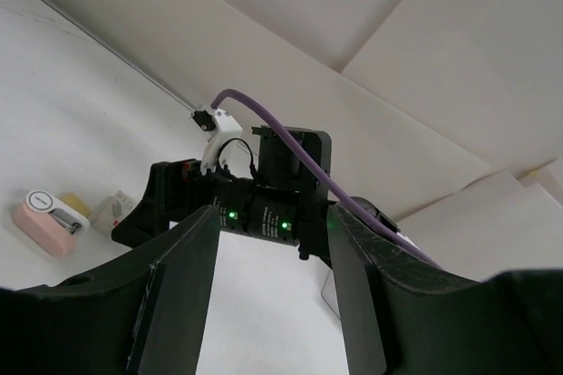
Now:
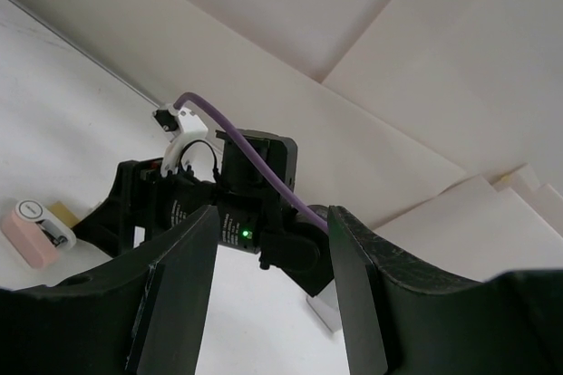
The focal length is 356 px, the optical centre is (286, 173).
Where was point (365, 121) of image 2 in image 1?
[386, 113]
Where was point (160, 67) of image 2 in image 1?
[177, 56]
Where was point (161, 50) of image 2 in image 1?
[177, 39]
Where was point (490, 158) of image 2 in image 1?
[517, 153]
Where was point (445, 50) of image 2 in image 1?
[473, 37]
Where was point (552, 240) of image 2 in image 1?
out of view
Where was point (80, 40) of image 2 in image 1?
[97, 29]
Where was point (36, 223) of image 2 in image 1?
[49, 213]
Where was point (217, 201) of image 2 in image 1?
moved
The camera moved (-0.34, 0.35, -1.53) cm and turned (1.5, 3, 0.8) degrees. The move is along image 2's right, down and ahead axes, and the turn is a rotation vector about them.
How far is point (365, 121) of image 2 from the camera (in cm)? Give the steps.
Match in image 1: (386, 113)
Lens distortion: small
Corrected for the turn = (386, 113) rotated by (-1.5, -3, -0.8) degrees = (365, 122)
Shift in y = 122 − 121 = 1 px, too small to triangulate
Depth by eye ≈ 83.3 cm
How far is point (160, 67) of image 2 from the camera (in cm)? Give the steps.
Match in image 1: (177, 56)
Lens distortion: small
Corrected for the turn = (177, 56) rotated by (-1.5, -3, -0.8) degrees = (156, 66)
Shift in x = 156 − 160 = -4 px, too small to triangulate
Depth by eye ≈ 68.8 cm
